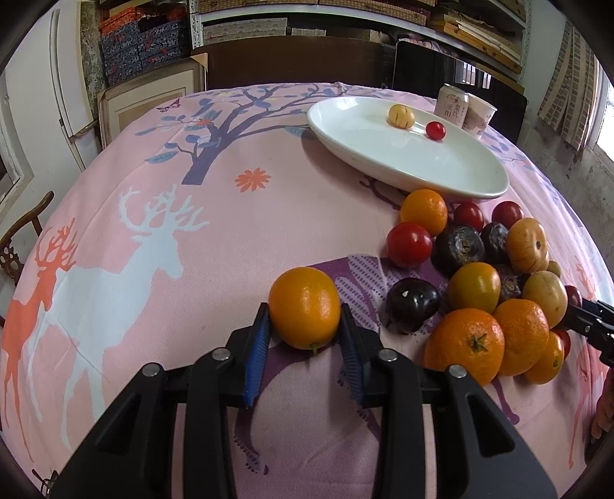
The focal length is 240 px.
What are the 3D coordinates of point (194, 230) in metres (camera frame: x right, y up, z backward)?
(-0.082, 0.017, -0.165)

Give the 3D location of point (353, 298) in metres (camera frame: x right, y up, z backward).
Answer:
(0.029, -0.027, -0.136)

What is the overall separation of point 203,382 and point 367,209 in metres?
0.165

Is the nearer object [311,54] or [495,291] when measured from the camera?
[495,291]

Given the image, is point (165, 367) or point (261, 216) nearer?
point (165, 367)

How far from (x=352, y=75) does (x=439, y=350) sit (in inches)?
46.45

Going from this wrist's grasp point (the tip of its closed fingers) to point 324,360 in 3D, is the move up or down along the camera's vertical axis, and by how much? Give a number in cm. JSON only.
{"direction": "down", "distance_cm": 2.0}

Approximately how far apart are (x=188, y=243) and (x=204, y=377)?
0.378ft

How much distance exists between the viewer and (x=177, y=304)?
126 mm

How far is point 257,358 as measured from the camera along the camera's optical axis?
0.086 meters

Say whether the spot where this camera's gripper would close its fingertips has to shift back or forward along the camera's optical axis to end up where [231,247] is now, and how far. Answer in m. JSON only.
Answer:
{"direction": "forward", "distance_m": 0.026}

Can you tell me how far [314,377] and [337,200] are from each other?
0.444 feet

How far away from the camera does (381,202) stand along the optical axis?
18.9 cm

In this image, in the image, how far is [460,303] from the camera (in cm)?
11.2

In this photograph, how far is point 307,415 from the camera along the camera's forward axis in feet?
0.310

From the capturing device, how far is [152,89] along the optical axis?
743 millimetres

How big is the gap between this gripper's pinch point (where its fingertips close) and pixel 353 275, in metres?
0.041

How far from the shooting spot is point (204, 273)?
142 millimetres

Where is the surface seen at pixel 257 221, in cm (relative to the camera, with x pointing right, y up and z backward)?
(-3.4, 2.3, -17.1)

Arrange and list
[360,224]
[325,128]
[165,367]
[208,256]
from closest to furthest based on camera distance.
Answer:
[165,367]
[208,256]
[360,224]
[325,128]

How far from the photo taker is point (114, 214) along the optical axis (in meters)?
0.163

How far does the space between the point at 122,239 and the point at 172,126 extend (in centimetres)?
26.4

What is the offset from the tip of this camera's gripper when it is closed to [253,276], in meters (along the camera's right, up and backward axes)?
(-0.030, 0.020, -0.012)

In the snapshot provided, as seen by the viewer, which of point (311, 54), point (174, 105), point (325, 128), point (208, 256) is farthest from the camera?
point (311, 54)

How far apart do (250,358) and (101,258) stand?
0.154 m

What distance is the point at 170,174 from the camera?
0.213m
